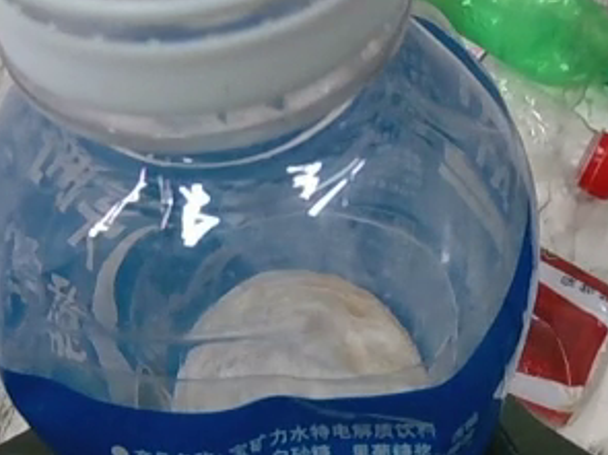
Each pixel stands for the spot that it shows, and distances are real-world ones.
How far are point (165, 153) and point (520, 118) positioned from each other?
40.1 cm

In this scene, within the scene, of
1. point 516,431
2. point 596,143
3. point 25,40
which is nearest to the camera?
point 25,40

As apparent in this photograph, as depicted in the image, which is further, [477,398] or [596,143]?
[596,143]

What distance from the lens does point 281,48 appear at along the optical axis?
0.217ft

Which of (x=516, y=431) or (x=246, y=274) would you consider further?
(x=516, y=431)

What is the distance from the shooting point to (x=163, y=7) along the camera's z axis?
0.06 metres

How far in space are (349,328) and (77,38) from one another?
0.109 feet

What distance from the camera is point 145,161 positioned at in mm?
75

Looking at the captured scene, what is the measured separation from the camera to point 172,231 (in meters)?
0.07

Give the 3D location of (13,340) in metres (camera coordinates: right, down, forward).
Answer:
(-0.028, 0.011, 0.079)

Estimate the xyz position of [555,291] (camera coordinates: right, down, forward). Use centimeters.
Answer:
(11.1, 2.8, 35.2)

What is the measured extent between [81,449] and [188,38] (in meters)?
0.04

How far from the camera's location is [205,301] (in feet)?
0.24

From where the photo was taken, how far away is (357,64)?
7.1cm

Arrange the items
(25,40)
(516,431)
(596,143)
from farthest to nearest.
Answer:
1. (596,143)
2. (516,431)
3. (25,40)

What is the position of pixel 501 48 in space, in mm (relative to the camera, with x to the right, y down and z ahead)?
(106, -95, 432)

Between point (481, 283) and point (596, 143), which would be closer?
point (481, 283)

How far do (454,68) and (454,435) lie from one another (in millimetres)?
38

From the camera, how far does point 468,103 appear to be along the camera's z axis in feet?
0.28

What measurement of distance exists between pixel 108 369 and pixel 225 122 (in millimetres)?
25

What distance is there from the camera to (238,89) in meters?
0.07

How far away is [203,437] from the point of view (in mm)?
71
